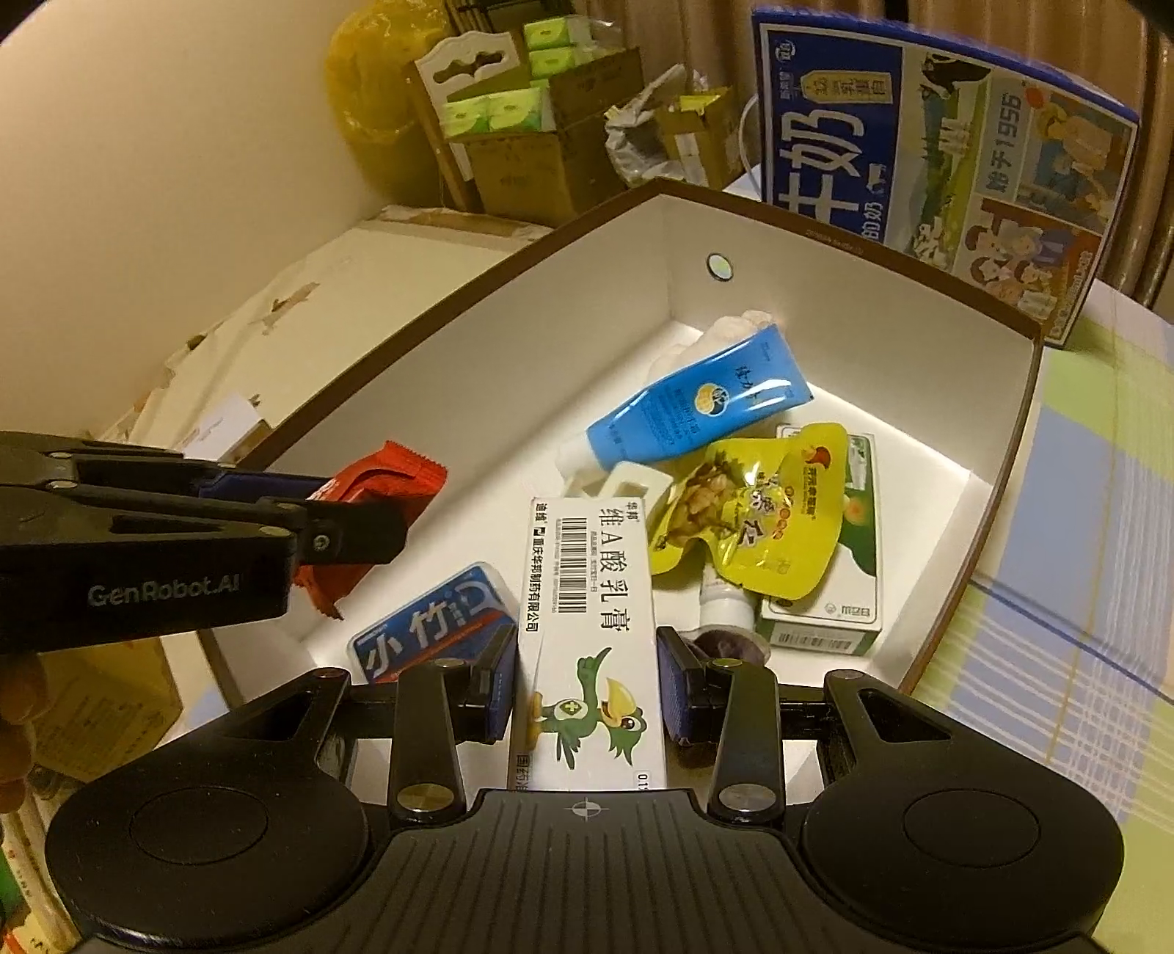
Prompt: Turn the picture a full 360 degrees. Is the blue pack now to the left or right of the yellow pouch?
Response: left

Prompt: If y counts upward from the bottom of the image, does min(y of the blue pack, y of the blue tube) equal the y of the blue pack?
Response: yes

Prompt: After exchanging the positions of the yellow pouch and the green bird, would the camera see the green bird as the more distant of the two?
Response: yes

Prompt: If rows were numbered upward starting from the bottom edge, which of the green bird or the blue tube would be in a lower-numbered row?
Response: the green bird

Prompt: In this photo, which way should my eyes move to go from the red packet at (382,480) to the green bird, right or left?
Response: right

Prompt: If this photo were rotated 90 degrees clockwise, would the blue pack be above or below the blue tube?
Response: above

